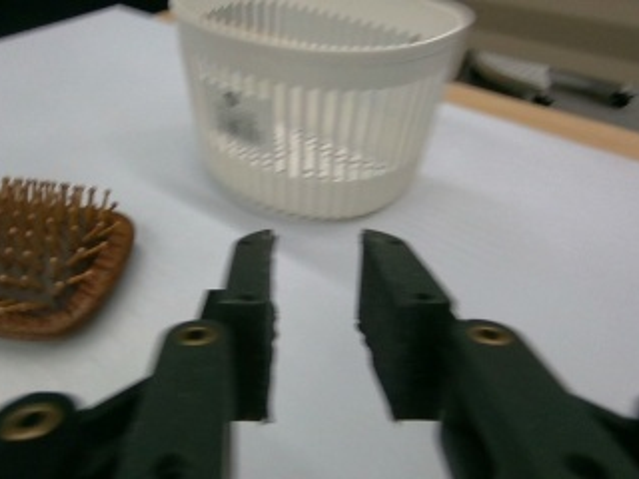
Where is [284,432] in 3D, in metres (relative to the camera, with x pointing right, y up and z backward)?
(-0.013, -0.073, -0.162)

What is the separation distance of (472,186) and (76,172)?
0.26 m

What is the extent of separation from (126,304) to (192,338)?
148 millimetres

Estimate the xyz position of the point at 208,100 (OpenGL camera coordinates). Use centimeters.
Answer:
(-5.9, 7.4, -22.5)

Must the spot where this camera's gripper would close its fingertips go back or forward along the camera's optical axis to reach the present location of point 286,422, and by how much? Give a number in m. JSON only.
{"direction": "forward", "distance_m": 0.053}

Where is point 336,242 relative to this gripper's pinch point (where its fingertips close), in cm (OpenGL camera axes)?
(1.0, 0.5, -12.9)

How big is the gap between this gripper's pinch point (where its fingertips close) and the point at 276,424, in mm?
83

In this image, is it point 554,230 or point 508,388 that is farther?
point 554,230

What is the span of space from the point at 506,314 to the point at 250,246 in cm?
15.5

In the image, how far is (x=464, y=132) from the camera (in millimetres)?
344

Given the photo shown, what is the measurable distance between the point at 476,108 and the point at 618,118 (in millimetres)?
1629

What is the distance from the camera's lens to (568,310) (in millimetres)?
218

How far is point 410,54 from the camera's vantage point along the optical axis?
191mm

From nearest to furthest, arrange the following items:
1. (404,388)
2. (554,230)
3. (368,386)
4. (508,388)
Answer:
(508,388)
(404,388)
(368,386)
(554,230)

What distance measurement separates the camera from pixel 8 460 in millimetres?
49

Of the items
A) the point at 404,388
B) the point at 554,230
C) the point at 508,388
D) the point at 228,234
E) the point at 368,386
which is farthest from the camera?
the point at 554,230

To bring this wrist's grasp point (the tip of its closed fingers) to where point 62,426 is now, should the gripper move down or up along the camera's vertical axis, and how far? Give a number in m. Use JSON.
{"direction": "down", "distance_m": 0.018}

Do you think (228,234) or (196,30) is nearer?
(196,30)

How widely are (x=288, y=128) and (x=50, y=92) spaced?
274mm

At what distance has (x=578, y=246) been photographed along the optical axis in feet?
0.83

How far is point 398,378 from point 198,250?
169 mm

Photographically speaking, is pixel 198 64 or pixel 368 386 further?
pixel 198 64

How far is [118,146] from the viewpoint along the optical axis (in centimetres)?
30.0

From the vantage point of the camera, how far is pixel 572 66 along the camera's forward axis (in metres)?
1.25

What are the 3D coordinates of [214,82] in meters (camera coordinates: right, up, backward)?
(-0.053, 0.079, -0.213)

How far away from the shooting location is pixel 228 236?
9.40 inches

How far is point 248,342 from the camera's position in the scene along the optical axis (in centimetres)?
7.7
